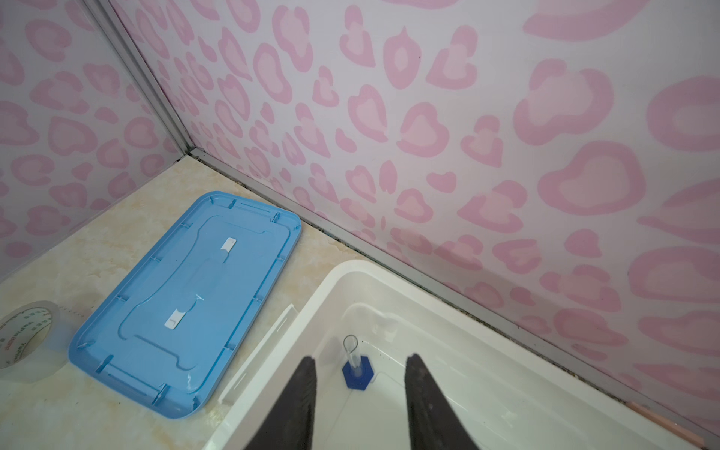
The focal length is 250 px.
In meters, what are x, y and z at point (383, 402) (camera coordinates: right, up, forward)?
(0.034, -0.218, 0.331)

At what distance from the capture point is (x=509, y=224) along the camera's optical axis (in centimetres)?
29.6

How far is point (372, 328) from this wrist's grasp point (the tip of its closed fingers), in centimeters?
24.7

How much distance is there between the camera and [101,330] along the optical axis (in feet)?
1.29

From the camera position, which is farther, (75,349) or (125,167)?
(125,167)

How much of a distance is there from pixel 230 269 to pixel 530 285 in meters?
0.47

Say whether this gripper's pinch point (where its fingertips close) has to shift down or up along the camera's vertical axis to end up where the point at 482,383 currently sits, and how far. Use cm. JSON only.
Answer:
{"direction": "down", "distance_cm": 10.4}

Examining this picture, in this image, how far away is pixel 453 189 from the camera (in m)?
0.31

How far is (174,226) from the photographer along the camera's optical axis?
19.45 inches

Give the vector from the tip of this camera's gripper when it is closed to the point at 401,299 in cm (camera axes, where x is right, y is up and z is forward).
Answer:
(4.3, -1.8, 15.4)

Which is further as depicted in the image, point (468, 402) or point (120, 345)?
point (120, 345)

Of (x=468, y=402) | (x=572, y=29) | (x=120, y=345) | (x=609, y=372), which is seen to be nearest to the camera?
(x=572, y=29)

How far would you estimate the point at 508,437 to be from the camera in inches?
11.94

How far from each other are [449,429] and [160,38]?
0.65 meters

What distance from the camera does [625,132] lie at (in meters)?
0.19

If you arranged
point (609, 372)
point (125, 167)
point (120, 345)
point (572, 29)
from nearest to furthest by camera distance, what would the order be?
point (572, 29), point (609, 372), point (120, 345), point (125, 167)

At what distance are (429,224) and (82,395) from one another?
54.0cm

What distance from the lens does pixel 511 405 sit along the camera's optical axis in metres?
0.25

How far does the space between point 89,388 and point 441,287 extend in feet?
1.78

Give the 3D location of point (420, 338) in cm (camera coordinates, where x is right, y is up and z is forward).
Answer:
(6.8, -11.5, 27.5)

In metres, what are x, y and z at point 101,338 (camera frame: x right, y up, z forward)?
(-0.394, -0.162, 0.387)

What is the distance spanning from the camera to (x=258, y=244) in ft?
1.56

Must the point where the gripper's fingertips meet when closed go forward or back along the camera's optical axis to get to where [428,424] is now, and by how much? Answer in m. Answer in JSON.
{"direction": "back", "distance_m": 0.031}

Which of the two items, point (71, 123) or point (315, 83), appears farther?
point (71, 123)

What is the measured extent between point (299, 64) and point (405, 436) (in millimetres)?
455

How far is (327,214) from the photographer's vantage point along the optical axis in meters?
0.52

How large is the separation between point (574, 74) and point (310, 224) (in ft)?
1.44
